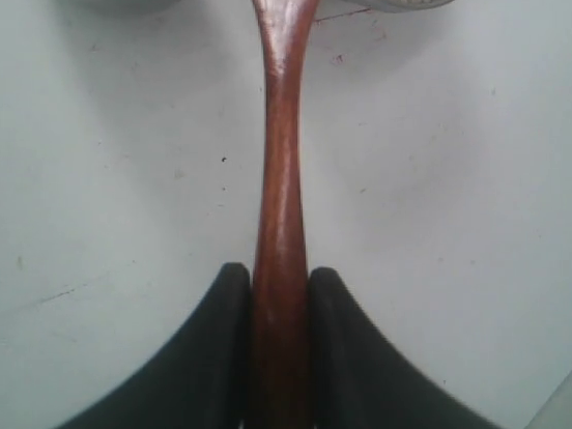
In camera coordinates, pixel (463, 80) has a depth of 0.37m.
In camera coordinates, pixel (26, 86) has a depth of 0.22m.
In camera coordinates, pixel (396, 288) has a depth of 0.36m.
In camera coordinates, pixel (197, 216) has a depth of 0.27m.
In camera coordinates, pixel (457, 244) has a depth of 0.39m.
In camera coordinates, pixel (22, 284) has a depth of 0.23m.
